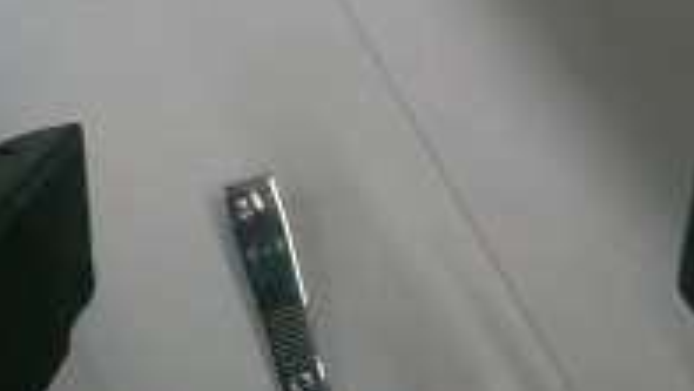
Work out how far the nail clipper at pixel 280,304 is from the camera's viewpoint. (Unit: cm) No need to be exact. about 17 centimetres
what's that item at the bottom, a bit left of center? It's a metal nail clipper.
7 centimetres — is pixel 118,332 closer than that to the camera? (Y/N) N
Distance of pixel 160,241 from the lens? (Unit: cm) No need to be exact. about 18 centimetres
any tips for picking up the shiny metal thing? Close the fingers across its narrow width and grip firmly, since the smooth metal could slip.
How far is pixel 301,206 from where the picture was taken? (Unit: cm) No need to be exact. about 18 centimetres
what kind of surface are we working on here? It's a plain, smooth light grey surface with a thin dark line running diagonally across it.
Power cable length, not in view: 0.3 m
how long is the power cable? The power cable is 0.3 m long.
